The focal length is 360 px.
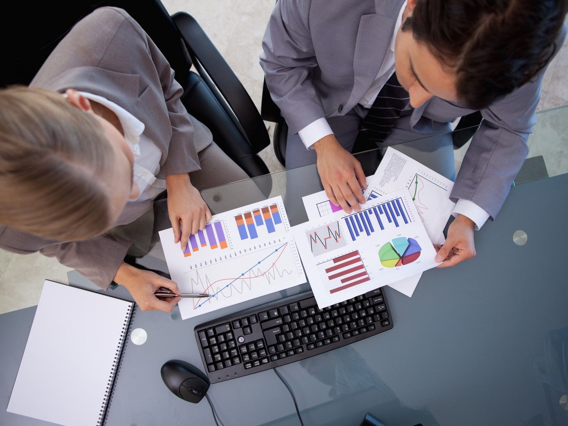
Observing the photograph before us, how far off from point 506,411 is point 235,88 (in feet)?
3.34

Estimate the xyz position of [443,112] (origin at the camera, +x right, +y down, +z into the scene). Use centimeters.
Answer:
(41, -26, 92)

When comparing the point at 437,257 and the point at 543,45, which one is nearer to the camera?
the point at 543,45

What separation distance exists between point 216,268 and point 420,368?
0.54 metres

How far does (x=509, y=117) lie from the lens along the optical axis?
2.73ft

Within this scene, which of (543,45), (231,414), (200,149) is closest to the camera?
(543,45)

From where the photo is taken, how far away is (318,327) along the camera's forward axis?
2.79 ft

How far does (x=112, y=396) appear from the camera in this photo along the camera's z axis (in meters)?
0.84

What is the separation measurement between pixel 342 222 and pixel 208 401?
52cm

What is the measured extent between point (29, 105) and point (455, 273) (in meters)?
0.91

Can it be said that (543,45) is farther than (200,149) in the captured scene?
No

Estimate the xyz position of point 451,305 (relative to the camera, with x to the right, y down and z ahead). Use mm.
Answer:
(410, 226, 875)

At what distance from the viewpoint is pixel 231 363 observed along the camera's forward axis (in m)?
0.84

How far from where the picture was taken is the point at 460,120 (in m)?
1.04

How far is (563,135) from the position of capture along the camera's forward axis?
95cm

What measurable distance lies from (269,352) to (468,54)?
2.30 feet

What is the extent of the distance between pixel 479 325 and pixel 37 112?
0.97m

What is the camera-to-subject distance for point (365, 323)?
2.80ft

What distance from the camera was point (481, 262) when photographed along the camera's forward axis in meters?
0.90

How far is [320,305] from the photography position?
851 millimetres

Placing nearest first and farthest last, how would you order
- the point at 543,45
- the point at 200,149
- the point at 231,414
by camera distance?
the point at 543,45 → the point at 231,414 → the point at 200,149

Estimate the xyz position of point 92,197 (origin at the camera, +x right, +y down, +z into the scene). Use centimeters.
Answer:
(-27, -2, 53)

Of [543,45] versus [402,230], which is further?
[402,230]
